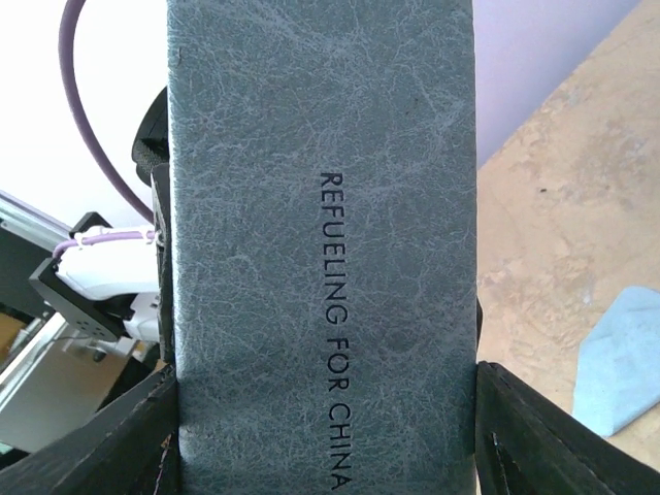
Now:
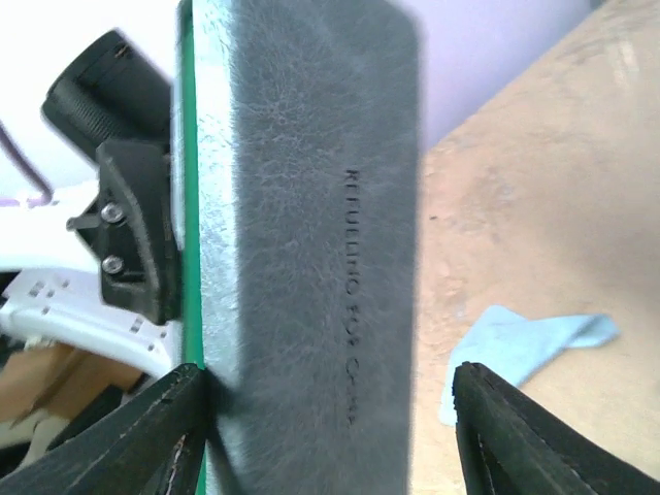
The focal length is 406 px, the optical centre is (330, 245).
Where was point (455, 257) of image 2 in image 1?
[574, 232]
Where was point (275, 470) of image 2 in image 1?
moved
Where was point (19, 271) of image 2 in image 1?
[137, 293]
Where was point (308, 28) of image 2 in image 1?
moved
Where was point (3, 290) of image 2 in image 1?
[129, 309]
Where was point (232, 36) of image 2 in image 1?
moved
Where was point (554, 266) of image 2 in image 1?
out of view
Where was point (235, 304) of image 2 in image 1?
moved
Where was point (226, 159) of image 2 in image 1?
moved
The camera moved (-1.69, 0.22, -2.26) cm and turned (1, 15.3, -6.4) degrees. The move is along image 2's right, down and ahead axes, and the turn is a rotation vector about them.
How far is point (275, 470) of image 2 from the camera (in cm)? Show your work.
Match in image 1: it moved, so can't triangulate
Depth by eye ≈ 8.7 cm
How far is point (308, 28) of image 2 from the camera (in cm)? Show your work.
Match in image 1: it moved, so can't triangulate
Depth by eye ≈ 8.7 cm
